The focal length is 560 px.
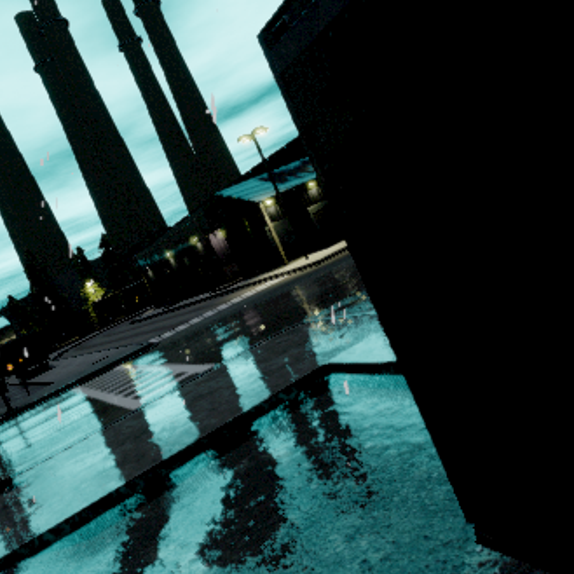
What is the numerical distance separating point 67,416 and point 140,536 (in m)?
13.5

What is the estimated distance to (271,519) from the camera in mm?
6656

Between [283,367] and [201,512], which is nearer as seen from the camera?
[201,512]

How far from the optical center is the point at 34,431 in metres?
19.2

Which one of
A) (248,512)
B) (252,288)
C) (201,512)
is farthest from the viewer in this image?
(252,288)

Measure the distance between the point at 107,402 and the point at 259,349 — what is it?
7.10 metres

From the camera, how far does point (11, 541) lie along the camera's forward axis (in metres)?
8.09

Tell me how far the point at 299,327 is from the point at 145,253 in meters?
57.7

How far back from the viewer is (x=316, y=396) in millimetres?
10538

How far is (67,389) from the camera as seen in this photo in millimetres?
27156

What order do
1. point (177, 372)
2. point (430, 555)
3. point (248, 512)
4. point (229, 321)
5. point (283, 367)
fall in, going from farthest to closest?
point (229, 321), point (177, 372), point (283, 367), point (248, 512), point (430, 555)

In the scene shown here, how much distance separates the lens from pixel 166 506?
326 inches

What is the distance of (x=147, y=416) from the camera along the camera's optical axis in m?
12.7

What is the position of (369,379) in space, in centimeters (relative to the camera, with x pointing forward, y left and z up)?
(1029, -144, -172)

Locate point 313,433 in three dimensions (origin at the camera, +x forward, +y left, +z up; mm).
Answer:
(8804, -374, -2344)

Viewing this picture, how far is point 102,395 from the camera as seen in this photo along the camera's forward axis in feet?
68.4

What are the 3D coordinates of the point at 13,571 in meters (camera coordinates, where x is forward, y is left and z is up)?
(7.43, 3.89, -4.05)

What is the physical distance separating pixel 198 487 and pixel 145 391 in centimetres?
960

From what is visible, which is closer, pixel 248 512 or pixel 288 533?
pixel 288 533

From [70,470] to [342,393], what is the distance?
18.6 ft

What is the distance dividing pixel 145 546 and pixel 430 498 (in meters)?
3.72

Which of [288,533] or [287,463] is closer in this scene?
[288,533]

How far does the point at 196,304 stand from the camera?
5117 cm
